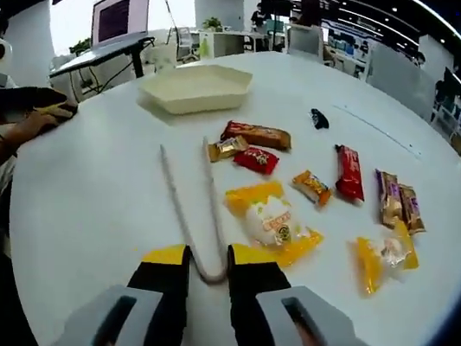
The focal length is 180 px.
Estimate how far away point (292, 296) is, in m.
0.05
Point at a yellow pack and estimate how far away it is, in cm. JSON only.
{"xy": [272, 219], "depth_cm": 12.3}
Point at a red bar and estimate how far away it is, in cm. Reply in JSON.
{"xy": [255, 134], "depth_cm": 20.5}
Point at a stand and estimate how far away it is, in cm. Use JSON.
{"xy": [137, 60], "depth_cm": 64.6}
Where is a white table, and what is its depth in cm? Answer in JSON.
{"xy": [94, 197], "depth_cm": 15.4}
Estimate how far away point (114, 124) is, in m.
0.26
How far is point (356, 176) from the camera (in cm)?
14.9
